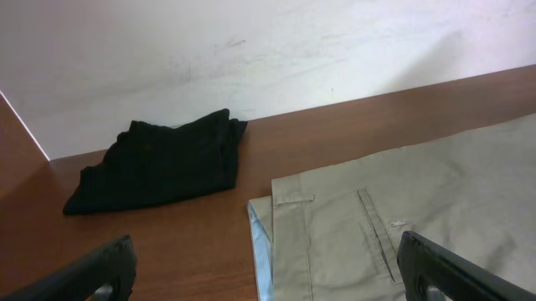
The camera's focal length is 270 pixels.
Measured along the approach axis, the fingertips are short of the black garment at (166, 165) by 35.2cm.
Taken left-right from the claw, the black garment is located 18.3cm to the left.
